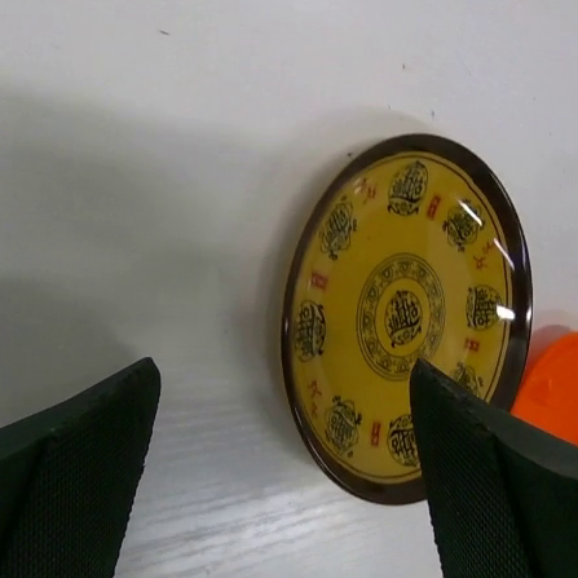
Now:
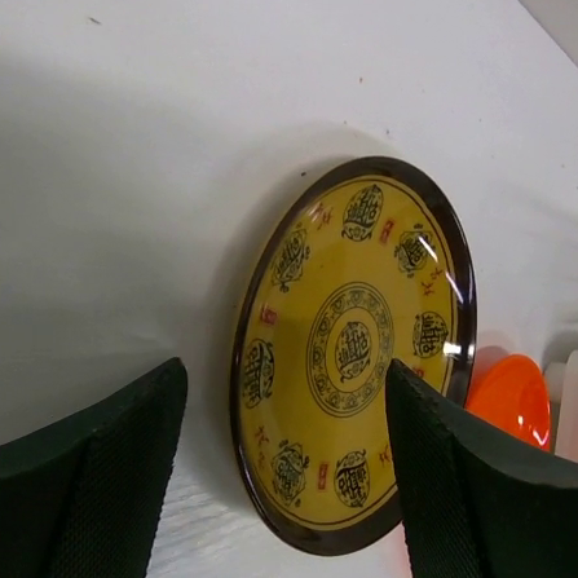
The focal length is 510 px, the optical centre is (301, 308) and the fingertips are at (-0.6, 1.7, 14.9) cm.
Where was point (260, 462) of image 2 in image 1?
[313, 411]
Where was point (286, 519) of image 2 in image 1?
[340, 466]
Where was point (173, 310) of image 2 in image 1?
[227, 276]
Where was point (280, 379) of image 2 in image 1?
[331, 339]
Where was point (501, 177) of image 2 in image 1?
[560, 154]
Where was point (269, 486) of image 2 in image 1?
[322, 434]
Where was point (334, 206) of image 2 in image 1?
[378, 181]
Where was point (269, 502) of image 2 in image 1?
[323, 448]
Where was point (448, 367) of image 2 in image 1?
[505, 332]
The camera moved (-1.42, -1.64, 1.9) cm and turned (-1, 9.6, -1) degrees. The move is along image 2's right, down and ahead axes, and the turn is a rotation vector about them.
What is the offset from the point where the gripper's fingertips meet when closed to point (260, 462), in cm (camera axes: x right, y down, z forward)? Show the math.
Match in image 1: (313, 411)
Lens distortion: small
With the camera's turn undone = (313, 411) rotated by (1, -9.6, 1) degrees = (225, 402)
Parallax in y = 402 - 462 = -60 px
Pixels from centre = 402 - 308 = 94 px
Depth = (focal length · move down - pixels from centre · move ahead) / parallax = (510 · (-1.64) - 94 · 1.9) / (-60) = (-836.4 - 178.6) / (-60) = -1015 / (-60) = 16.9 cm
Right of the camera = (x - centre x) · depth / focal length = (260 - 301) · 16.9 / 510 = -1.4 cm
Down from the camera = (y - centre y) · depth / focal length = (462 - 308) · 16.9 / 510 = 5.1 cm
From the fingertips = (right, down, depth) - fingertips = (-1.4, 5.1, 16.9) - (-0.6, 1.7, 14.9) = (-0.8, 3.4, 2.0) cm
Would the fingertips close on that exact spot? no
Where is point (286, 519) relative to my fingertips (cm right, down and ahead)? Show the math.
Match in image 1: (340, 466)
Lens distortion: small
With the camera's turn undone = (340, 466) rotated by (1, -9.6, 1) degrees = (252, 456)
Parallax in y = 456 - 519 = -63 px
Pixels from centre = 456 - 308 = 148 px
Depth = (focal length · move down - pixels from centre · move ahead) / parallax = (510 · (-1.64) - 148 · 1.9) / (-63) = (-836.4 - 281.2) / (-63) = -1117.6 / (-63) = 17.7 cm
Right of the camera = (x - centre x) · depth / focal length = (286 - 301) · 17.7 / 510 = -0.5 cm
Down from the camera = (y - centre y) · depth / focal length = (519 - 308) · 17.7 / 510 = 7.3 cm
From the fingertips = (right, down, depth) - fingertips = (-0.5, 7.3, 17.7) - (-0.6, 1.7, 14.9) = (0.1, 5.6, 2.8) cm
Would the fingertips close on that exact spot? no
